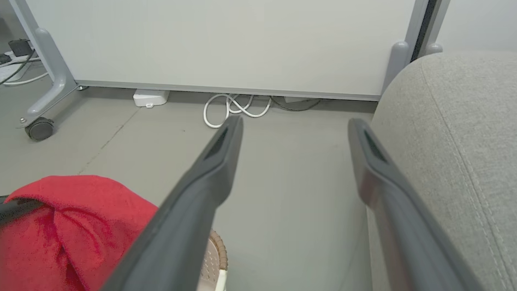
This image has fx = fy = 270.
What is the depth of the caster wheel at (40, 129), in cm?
65.0
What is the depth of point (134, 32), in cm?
67.0
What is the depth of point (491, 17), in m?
0.580
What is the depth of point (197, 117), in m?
0.774
